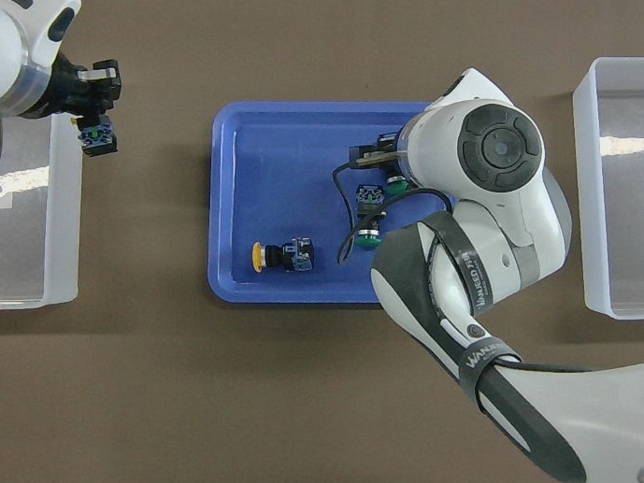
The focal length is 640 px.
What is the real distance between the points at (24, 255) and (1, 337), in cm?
11.2
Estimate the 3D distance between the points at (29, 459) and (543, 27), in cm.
90.7
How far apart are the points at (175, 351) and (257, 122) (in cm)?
32.9
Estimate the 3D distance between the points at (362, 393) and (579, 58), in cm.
55.8
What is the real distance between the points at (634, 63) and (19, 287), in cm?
88.5
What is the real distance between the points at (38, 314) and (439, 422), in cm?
55.0
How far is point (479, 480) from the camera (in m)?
0.835
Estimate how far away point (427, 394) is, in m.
0.847
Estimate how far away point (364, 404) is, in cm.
84.8
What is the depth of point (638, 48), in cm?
91.7
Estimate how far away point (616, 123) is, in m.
0.896
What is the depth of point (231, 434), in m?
0.839
